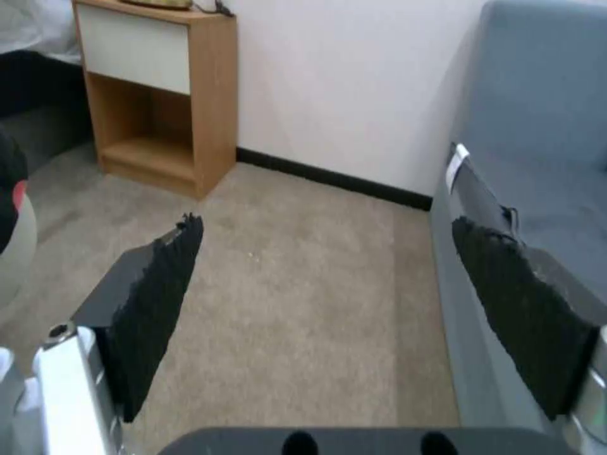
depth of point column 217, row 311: 0.731 metres
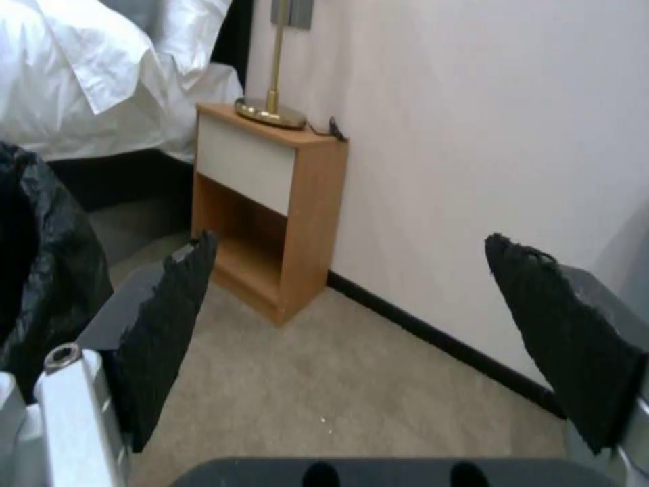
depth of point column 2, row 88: 0.651 metres
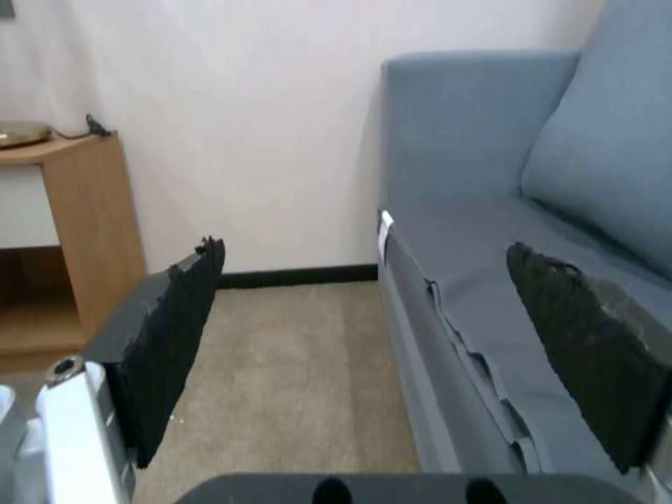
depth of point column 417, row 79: 0.933 metres
